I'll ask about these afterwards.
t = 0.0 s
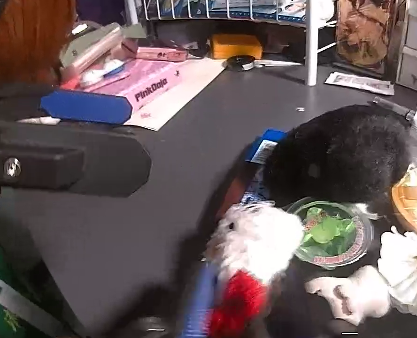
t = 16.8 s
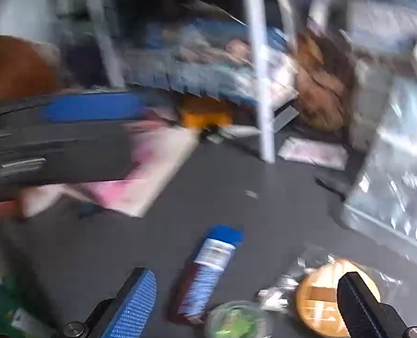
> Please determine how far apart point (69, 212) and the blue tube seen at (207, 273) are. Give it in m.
0.245
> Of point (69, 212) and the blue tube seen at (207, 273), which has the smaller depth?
blue tube seen at (207, 273)
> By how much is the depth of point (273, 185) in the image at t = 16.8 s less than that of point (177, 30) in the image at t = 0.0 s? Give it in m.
0.118
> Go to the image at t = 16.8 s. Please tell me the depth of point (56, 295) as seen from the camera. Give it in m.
0.278
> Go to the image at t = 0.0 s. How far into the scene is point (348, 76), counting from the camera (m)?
0.330
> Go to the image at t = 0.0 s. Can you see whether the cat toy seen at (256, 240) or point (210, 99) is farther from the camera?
point (210, 99)
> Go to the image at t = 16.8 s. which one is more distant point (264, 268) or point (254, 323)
point (264, 268)
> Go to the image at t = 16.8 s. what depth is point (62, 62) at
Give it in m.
0.616
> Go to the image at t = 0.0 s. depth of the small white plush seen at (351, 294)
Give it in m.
0.104
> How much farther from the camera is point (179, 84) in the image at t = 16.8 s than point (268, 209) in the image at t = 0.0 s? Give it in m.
0.312
